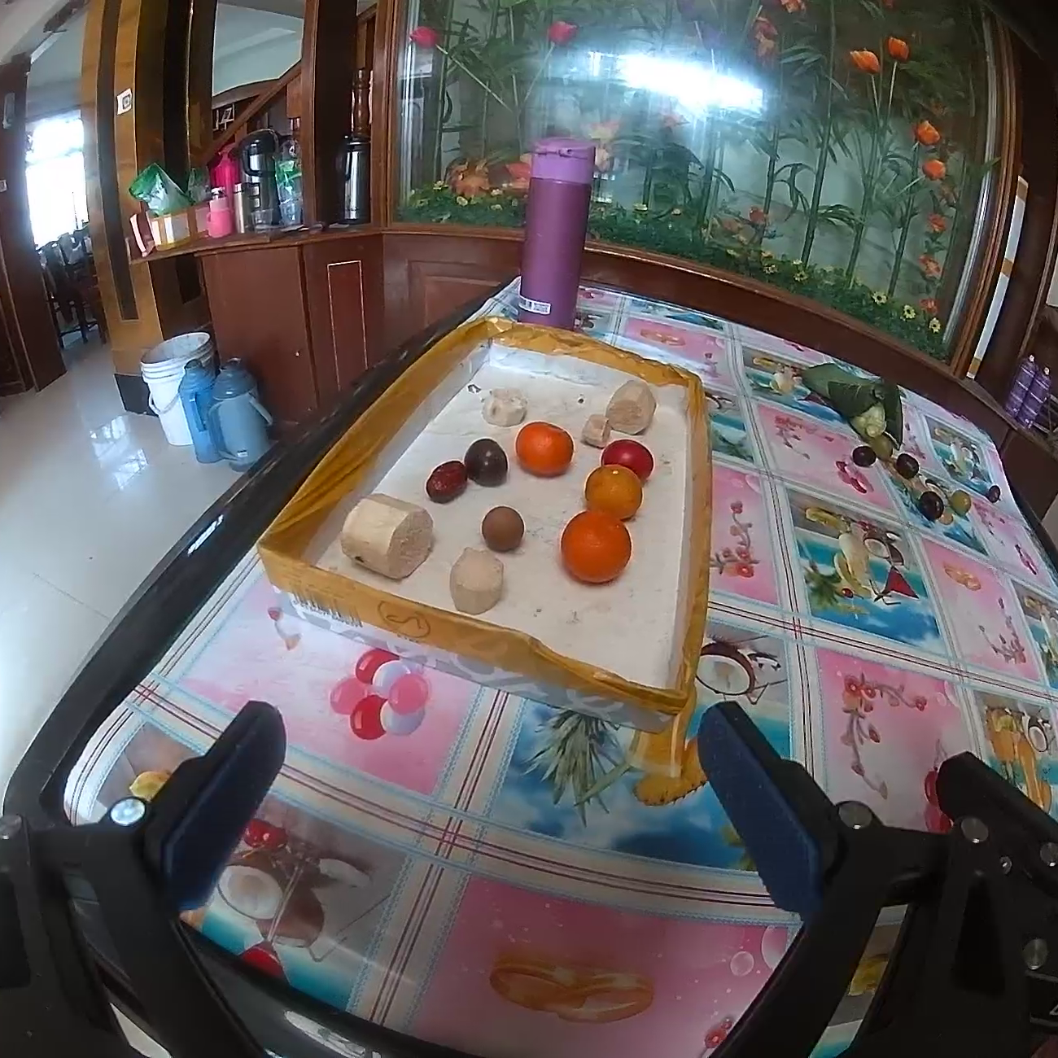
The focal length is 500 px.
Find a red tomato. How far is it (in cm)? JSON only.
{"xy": [630, 458], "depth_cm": 28.9}
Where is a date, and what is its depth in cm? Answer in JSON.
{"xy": [447, 481], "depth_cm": 27.9}
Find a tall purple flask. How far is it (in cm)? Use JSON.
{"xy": [553, 233], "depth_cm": 41.5}
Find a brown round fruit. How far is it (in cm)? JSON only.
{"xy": [502, 527], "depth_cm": 24.9}
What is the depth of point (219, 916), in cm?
12.0
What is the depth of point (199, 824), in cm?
6.3
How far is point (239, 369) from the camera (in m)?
1.352
